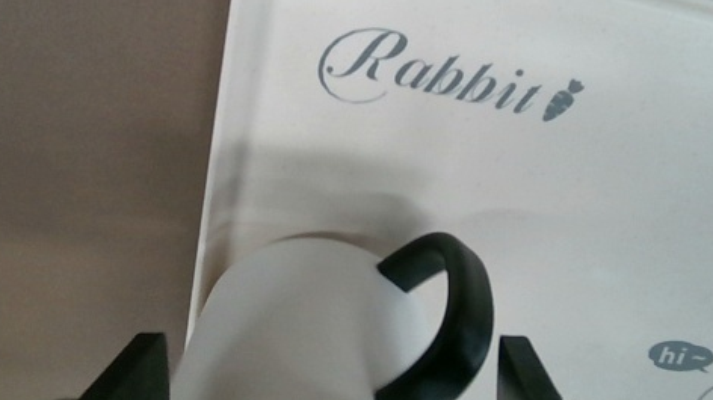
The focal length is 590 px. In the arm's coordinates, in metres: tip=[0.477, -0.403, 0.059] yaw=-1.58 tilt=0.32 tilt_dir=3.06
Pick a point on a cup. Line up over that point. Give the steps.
Cup: pixel (311, 361)
Where the gripper would land: (332, 369)
Gap right in the picture ≈ -0.005 m
Gap up in the picture ≈ 0.005 m
Picture right, in the arm's axes = (cos(yaw), sin(yaw)) = (cos(-1.58), sin(-1.58)) = (-0.009, -1.000)
Picture up, in the arm's axes = (-sin(yaw), cos(yaw)) = (1.000, -0.009)
Move = gap right × picture right + gap up × picture up = -0.005 × (-0.009, -1.000) + 0.005 × (1.000, -0.009) = (0.005, 0.005) m
Goal = tip + move = (0.477, -0.403) + (0.005, 0.005) = (0.482, -0.398) m
Distance to move = √(0.005² + 0.005²) = 0.007 m
Lined up before the move (within 0.02 m)? 0.007 < 0.02, so yes
